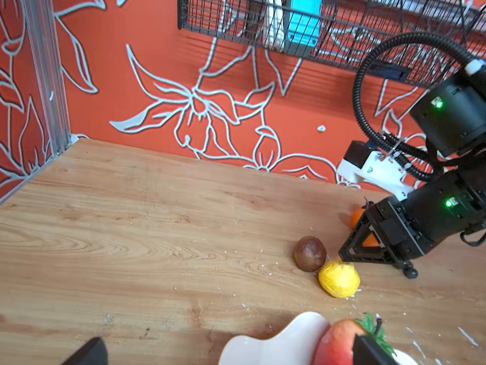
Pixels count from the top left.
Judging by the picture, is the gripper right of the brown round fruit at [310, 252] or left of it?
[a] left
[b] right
a
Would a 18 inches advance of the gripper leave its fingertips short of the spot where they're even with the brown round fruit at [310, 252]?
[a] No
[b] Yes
a
